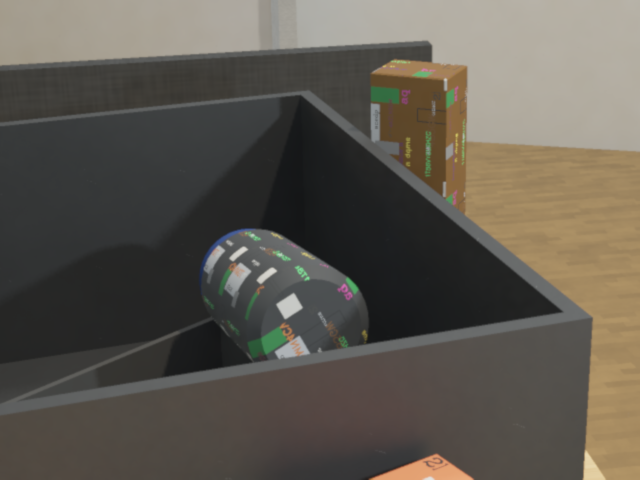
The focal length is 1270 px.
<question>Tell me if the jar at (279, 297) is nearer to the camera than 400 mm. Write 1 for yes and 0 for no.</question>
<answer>0</answer>
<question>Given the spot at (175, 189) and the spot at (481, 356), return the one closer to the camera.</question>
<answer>the spot at (481, 356)</answer>
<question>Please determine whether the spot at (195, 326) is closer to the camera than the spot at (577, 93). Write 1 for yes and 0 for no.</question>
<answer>1</answer>
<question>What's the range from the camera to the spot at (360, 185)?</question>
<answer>772 mm</answer>
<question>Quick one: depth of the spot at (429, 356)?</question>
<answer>508 mm</answer>
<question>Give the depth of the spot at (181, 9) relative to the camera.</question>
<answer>4056 mm</answer>
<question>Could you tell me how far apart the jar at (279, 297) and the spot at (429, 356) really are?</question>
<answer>141 mm</answer>
